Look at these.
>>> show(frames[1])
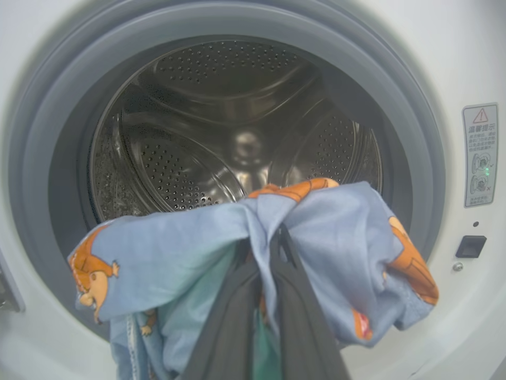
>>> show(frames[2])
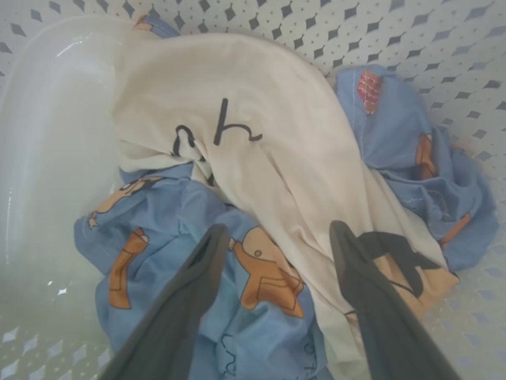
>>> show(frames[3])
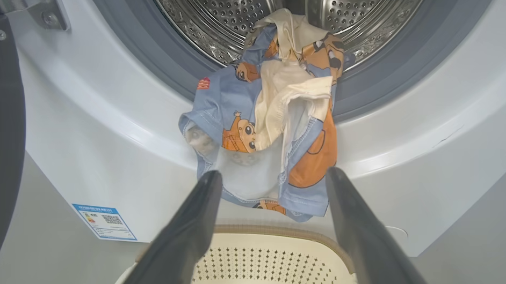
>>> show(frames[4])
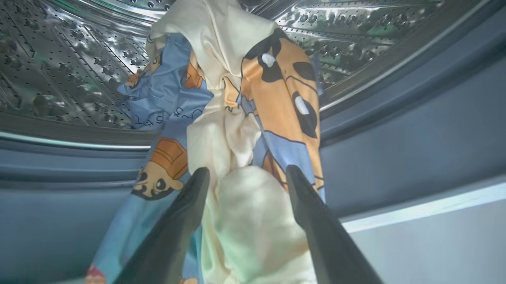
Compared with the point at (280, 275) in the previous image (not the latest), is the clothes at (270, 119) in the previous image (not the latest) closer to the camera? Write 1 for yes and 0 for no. 1
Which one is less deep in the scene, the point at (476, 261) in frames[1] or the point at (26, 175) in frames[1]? the point at (26, 175) in frames[1]
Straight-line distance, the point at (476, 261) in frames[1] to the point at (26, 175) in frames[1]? approximately 35.1 centimeters
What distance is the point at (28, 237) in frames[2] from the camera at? approximately 16.8 centimeters
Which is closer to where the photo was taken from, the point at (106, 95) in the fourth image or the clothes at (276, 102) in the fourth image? the clothes at (276, 102) in the fourth image
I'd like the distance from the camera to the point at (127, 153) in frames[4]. approximately 15.7 centimeters
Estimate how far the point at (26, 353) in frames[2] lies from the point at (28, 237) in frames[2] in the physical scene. approximately 6.5 centimeters
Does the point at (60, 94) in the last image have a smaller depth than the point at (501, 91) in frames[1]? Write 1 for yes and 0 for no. 0
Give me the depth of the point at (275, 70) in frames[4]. approximately 16.3 centimeters
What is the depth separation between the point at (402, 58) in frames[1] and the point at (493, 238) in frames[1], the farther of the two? approximately 5.4 centimeters
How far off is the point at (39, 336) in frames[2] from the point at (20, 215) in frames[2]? approximately 7.2 centimeters
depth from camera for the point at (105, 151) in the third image approximately 30.5 centimeters
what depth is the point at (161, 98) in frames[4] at approximately 20.4 centimeters
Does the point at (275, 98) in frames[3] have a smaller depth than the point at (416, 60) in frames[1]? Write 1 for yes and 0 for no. 0
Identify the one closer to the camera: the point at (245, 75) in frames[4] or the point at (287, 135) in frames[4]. the point at (287, 135) in frames[4]
